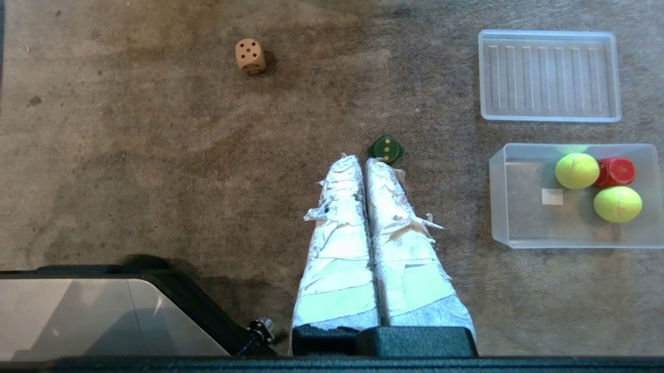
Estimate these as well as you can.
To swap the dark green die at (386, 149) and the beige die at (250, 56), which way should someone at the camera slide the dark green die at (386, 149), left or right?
left
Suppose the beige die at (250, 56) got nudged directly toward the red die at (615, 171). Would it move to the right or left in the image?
right
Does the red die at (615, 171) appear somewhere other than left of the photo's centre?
yes
